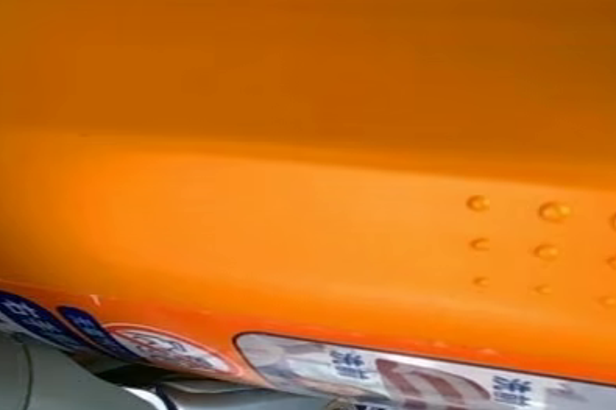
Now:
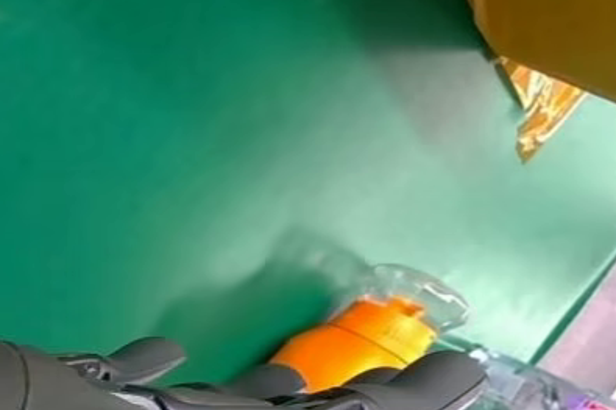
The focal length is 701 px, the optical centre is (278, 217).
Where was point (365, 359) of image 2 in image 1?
out of view
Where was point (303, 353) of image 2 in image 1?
out of view
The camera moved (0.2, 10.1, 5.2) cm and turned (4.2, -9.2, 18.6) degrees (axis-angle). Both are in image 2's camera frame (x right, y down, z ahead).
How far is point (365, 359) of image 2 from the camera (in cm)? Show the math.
Match in image 1: out of view, so can't triangulate
Depth: about 39.2 cm
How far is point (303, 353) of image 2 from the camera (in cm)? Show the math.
Match in image 1: out of view, so can't triangulate
Depth: about 39.7 cm
